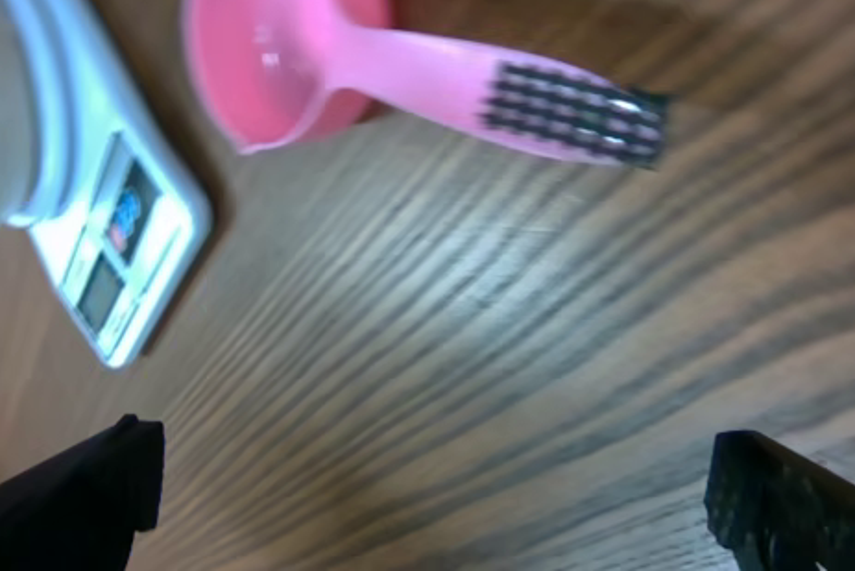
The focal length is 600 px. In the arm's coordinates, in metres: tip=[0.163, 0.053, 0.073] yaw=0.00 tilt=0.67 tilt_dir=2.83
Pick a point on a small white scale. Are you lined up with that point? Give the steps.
Small white scale: at (117, 220)
Where the gripper would land if it went straight down: (628, 307)
Offset right in the picture ≈ -0.249 m
Offset up in the picture ≈ -0.006 m (measured in the arm's xy plane; from this camera angle, the point appears above the landing spot)
Picture right, in the arm's axes = (cos(yaw), sin(yaw)) = (cos(0.00), sin(0.00)) = (1.000, 0.000)
Picture up, in the arm's axes = (-sin(yaw), cos(yaw)) = (0.000, 1.000)
Move = offset right · picture right + offset up · picture up = -0.249 · (1.000, 0.000) + (-0.006) · (0.000, 1.000) = (-0.249, -0.006) m
New position = tip + move = (0.163, 0.053) + (-0.249, -0.006) = (-0.086, 0.047) m
Distance to move = √((-0.249)² + (-0.006)²) = 0.249 m
Lined up (within 0.02 m)? 0.249 ≥ 0.02, so no
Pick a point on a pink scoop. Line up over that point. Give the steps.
Pink scoop: at (298, 54)
Where the gripper would land if it went straight down: (628, 307)
Offset right in the picture ≈ -0.113 m
Offset up in the picture ≈ 0.068 m
Picture right, in the arm's axes = (cos(yaw), sin(yaw)) = (cos(0.00), sin(0.00)) = (1.000, 0.000)
Picture up, in the arm's axes = (-sin(yaw), cos(yaw)) = (0.000, 1.000)
Move = offset right · picture right + offset up · picture up = -0.113 · (1.000, 0.000) + 0.068 · (0.000, 1.000) = (-0.113, 0.068) m
New position = tip + move = (0.163, 0.053) + (-0.113, 0.068) = (0.050, 0.121) m
Distance to move = √((-0.113)² + 0.068²) = 0.132 m
Already lined up (within 0.02 m)? 0.132 ≥ 0.02, so no
